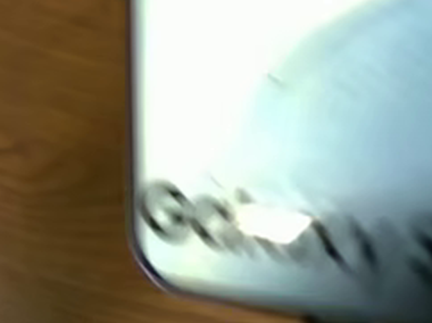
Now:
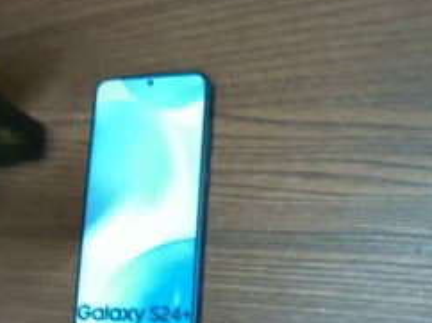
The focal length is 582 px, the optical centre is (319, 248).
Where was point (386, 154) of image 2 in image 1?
out of view
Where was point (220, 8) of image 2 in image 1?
out of view
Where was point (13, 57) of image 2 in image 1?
out of view
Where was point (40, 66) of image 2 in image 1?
out of view
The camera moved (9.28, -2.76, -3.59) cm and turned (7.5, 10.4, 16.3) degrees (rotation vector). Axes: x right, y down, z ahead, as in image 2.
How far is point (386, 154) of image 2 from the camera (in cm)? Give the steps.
In image 1: out of view, so can't triangulate
Depth by eye ≈ 32.5 cm
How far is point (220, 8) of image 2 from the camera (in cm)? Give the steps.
In image 1: out of view, so can't triangulate
Depth by eye ≈ 35.9 cm
